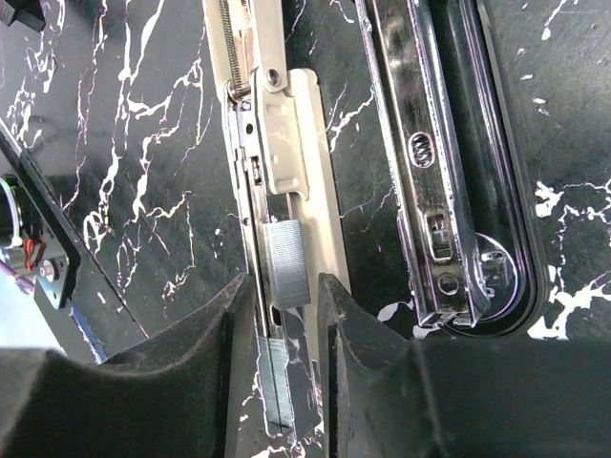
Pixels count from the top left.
The spot at pixel x=323, y=218 sits 160mm from the camera.
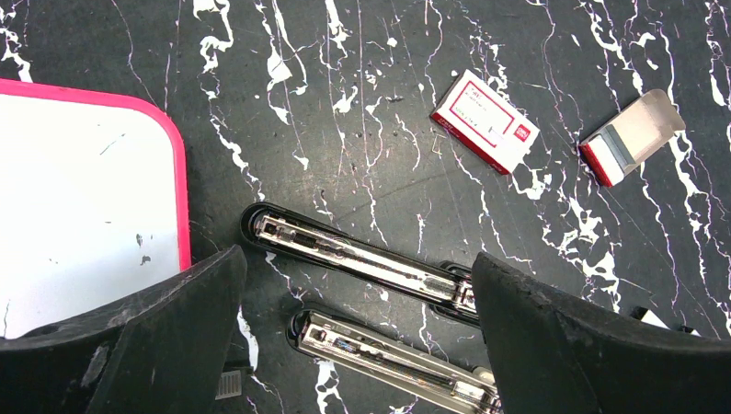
The spot at pixel x=624, y=272 sits 306mm from the camera.
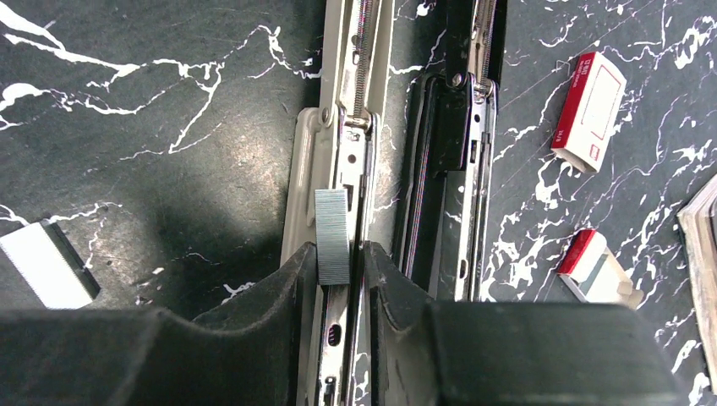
The spot at pixel x=277, y=189 sits 160mm from the camera.
